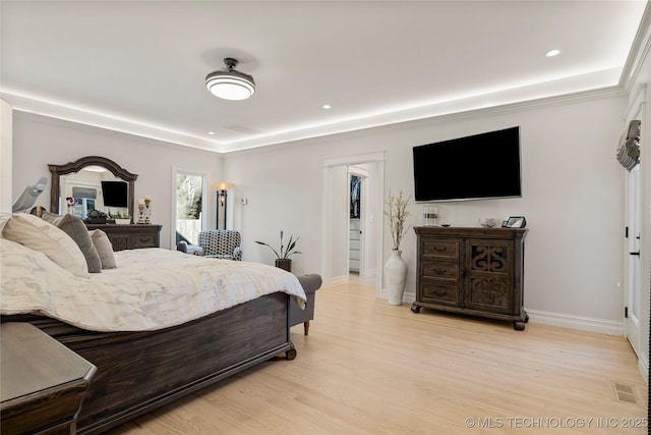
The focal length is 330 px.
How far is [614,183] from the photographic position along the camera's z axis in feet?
11.3

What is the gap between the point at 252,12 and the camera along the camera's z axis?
2492 millimetres

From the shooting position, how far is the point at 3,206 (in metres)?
0.95

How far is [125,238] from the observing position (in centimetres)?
501

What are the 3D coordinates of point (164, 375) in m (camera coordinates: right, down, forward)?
(-0.92, 0.90, 1.90)

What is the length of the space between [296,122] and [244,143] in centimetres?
171

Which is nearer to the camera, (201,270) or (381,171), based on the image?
(201,270)

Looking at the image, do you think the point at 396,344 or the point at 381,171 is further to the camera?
the point at 381,171

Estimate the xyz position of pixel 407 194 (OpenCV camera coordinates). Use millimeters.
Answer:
(1182, -338, 4789)

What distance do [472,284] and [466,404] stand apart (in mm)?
1966

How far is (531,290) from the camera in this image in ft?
12.6

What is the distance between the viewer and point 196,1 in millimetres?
2373

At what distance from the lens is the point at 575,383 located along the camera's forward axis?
2357 millimetres

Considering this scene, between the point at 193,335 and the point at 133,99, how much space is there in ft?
12.1

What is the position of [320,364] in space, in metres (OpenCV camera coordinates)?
(-0.04, 1.17, 2.64)

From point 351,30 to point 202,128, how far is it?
3.95m

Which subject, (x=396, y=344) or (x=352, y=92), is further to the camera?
(x=352, y=92)

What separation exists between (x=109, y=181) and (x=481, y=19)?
549cm

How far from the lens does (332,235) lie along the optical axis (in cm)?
592

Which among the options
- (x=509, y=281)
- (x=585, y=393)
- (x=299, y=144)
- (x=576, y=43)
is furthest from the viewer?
(x=299, y=144)

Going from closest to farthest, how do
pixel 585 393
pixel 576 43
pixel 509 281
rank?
pixel 585 393 < pixel 576 43 < pixel 509 281

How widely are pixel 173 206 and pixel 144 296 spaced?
4.74m

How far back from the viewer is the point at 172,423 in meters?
1.86
